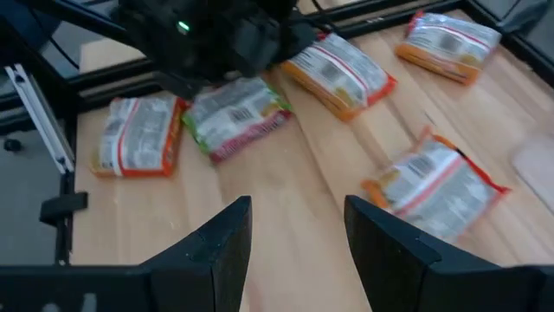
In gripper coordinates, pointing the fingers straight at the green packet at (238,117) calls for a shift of 0.06 metres to the left and 0.03 metres down.
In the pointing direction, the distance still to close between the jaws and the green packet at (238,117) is 0.29 metres.
